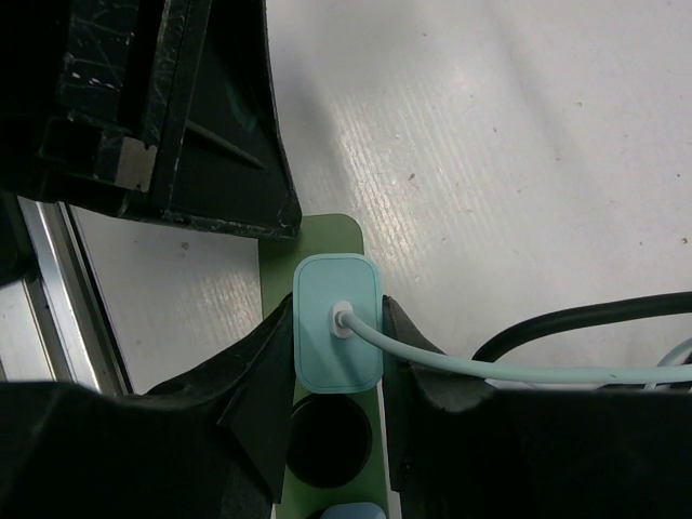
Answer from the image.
<question>Is the separation between the surface at (664, 26) and the camera under 100 millimetres?
1) No
2) Yes</question>
<answer>1)</answer>
<question>Is the separation between the surface at (393, 32) and the camera under 400 millimetres?
1) No
2) Yes</question>
<answer>2)</answer>
<question>Is the separation between the surface at (394, 501) and the camera under 110 millimetres?
1) No
2) Yes</question>
<answer>1)</answer>
<question>Is the separation between the surface at (549, 345) and the camera under 80 millimetres?
1) No
2) Yes</question>
<answer>1)</answer>
<question>Is the separation between the surface at (180, 193) and the camera under 80 millimetres?
1) Yes
2) No</question>
<answer>2)</answer>
